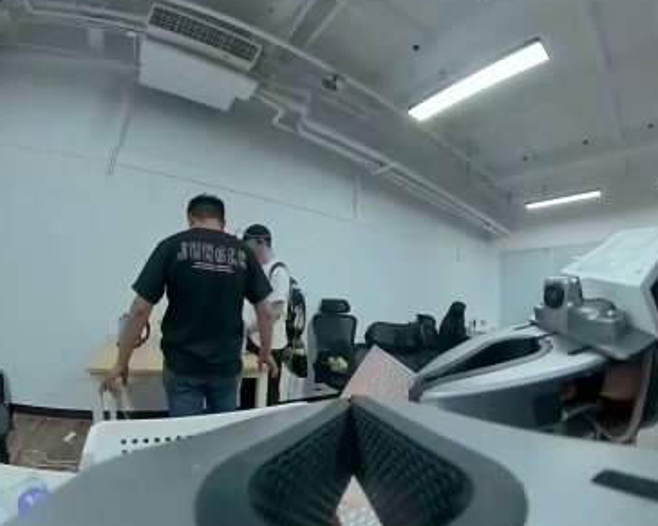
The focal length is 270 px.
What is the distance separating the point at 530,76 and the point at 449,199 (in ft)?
6.810

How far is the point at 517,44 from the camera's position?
193.6cm

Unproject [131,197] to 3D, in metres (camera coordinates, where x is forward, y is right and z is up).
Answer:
(2.139, -1.769, 0.574)

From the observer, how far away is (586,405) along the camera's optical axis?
0.102 m

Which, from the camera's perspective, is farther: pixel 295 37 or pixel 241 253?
pixel 295 37

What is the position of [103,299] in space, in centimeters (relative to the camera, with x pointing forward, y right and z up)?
(197.3, -191.0, -30.5)

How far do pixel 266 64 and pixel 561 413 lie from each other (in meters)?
3.008

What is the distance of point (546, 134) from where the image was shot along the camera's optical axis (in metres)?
3.253

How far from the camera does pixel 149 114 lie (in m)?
2.208

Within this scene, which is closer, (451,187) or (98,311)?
(98,311)

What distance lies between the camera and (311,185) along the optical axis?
3171 mm

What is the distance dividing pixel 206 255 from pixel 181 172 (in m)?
1.742

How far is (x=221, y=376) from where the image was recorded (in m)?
1.175

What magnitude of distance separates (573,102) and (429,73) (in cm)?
204.7

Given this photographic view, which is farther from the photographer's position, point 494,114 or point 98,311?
point 494,114

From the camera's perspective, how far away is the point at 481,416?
11.4 cm

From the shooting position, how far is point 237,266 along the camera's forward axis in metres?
1.207

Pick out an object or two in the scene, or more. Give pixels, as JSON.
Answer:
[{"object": "pink cloth", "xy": [378, 375]}]
